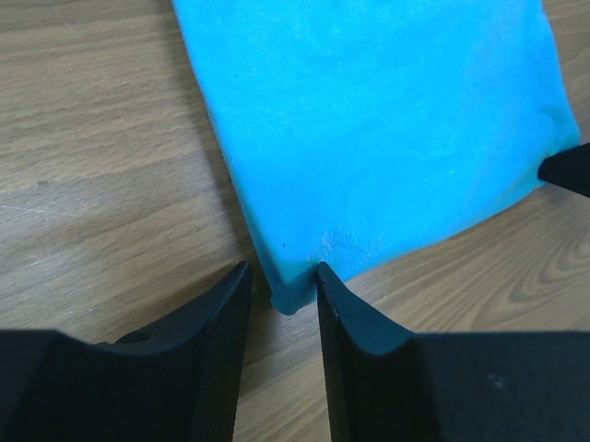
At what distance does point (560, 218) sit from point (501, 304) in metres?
0.080

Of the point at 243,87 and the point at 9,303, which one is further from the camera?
the point at 243,87

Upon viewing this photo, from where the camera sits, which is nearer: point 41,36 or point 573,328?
point 41,36

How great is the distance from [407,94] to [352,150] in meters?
0.045

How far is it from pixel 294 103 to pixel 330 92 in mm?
19

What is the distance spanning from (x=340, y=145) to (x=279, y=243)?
53 mm

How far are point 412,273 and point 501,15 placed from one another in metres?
0.155

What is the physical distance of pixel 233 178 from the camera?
0.485ft

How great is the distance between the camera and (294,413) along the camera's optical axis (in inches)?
6.36

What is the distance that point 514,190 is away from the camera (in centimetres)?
21.3

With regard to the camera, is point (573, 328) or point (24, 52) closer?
point (24, 52)

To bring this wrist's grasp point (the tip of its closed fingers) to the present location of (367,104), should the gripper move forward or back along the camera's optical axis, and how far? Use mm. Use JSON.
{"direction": "forward", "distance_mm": 21}

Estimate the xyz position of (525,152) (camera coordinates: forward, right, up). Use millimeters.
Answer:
(211, 135, 43)

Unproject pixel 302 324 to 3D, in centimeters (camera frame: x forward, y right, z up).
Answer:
(16.4, 0.2, -4.5)

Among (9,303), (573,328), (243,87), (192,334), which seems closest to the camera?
(192,334)

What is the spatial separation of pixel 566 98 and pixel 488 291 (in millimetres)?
132

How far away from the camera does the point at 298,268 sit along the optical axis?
0.153 metres

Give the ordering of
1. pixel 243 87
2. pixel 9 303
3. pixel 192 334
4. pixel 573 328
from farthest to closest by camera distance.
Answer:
1. pixel 573 328
2. pixel 243 87
3. pixel 9 303
4. pixel 192 334

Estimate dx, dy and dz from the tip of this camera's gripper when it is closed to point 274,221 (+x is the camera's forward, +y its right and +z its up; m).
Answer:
(0.001, -0.003, 0.020)

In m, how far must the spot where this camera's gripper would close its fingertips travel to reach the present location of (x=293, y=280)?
0.007

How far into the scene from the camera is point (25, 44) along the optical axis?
125 mm

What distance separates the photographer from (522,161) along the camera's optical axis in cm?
20.9

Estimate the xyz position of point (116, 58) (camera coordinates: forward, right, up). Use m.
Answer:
(0.136, -0.069, 0.064)

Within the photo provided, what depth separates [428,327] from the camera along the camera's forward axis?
0.634 ft

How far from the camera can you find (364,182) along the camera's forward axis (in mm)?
167

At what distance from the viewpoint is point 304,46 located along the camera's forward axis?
6.16 inches

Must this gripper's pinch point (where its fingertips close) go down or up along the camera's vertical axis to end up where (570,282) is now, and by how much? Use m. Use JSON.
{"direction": "down", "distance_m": 0.020}
